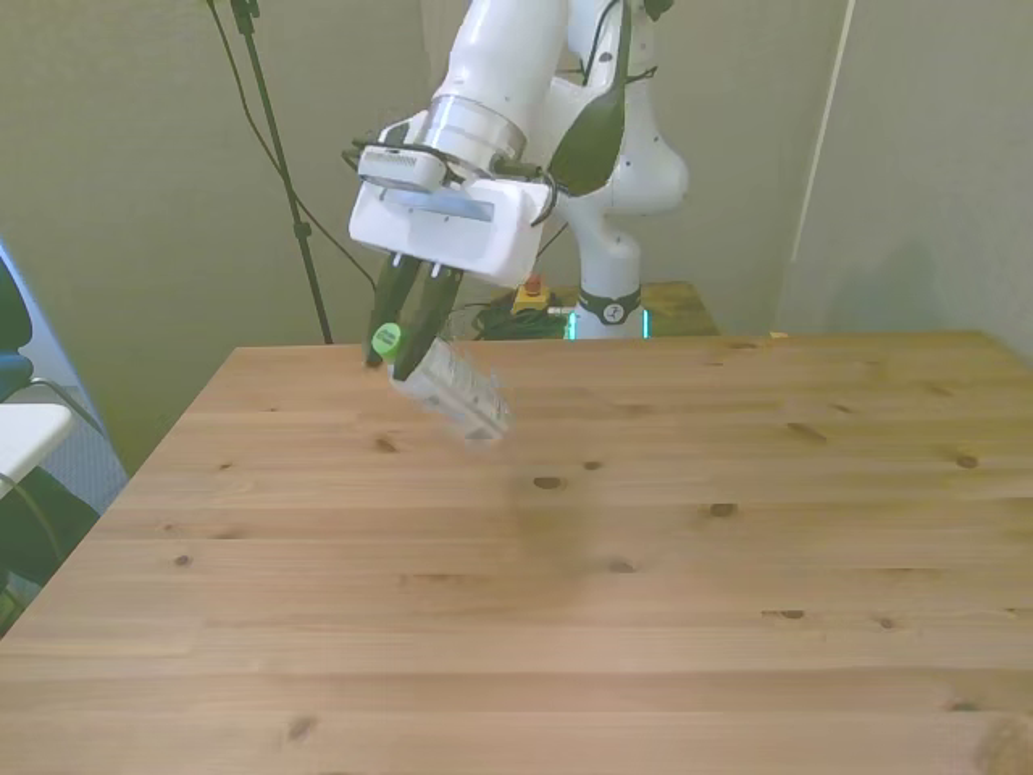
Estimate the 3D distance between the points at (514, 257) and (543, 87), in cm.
16.3
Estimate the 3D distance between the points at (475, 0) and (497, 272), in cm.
23.0
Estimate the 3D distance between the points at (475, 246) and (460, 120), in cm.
10.2
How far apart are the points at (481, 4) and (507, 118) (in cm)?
9.2
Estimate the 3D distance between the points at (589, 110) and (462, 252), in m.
0.206
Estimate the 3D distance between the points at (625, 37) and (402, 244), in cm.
34.1
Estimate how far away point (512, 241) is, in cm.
47.2
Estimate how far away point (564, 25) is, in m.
0.526
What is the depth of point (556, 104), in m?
0.581
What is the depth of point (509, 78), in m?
0.503
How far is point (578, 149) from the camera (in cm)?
58.5
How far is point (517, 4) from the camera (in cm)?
49.6
